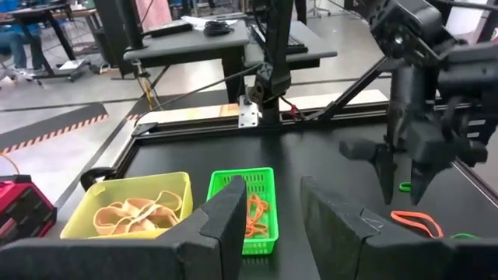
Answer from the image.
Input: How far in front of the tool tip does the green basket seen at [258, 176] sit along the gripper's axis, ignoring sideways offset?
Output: Still 32.8 cm.
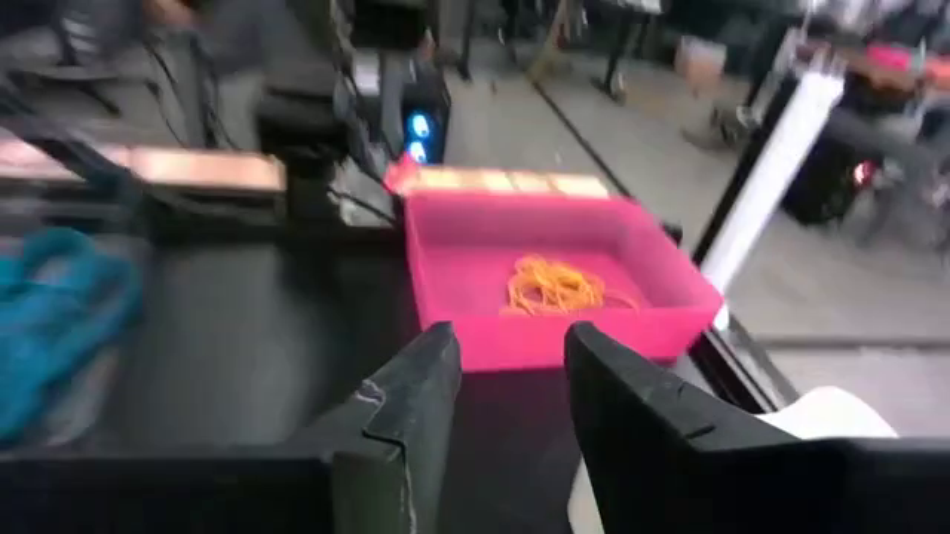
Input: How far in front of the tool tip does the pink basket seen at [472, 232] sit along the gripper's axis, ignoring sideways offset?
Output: Still 39.5 cm.
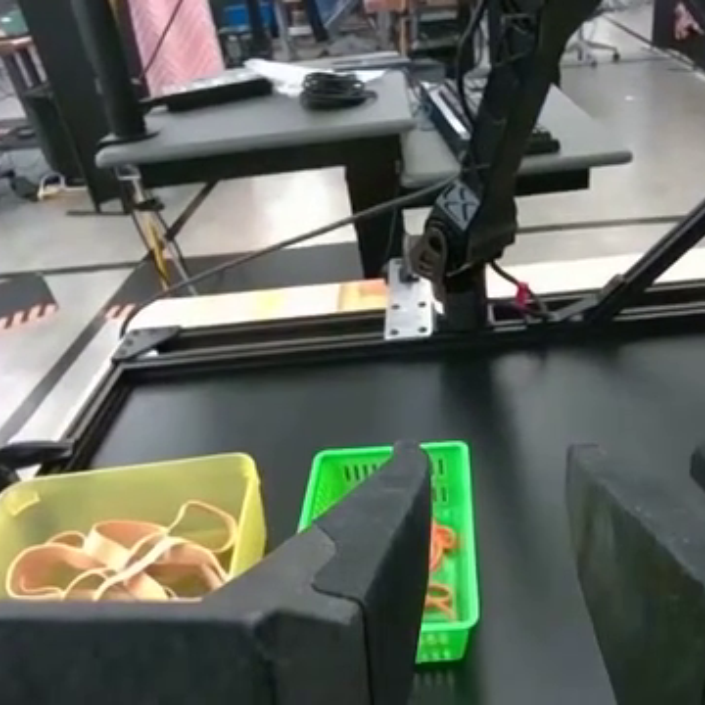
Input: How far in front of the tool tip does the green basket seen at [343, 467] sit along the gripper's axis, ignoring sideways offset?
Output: Still 32.1 cm.
